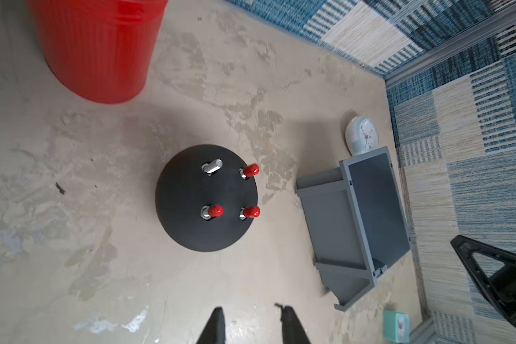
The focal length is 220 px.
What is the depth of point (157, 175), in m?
0.30
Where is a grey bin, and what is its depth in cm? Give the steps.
Location: (350, 200)
Edge pixels: (340, 161), (373, 287)
Size in pixels = √((373 - 340)² + (287 - 161)²) = 130 px
True size ≈ 18.8 cm
Depth = focal length × true size / size in pixels = 220 × 18.8 / 130 = 31.8 cm
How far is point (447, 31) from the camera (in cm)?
58.9
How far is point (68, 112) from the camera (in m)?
0.25
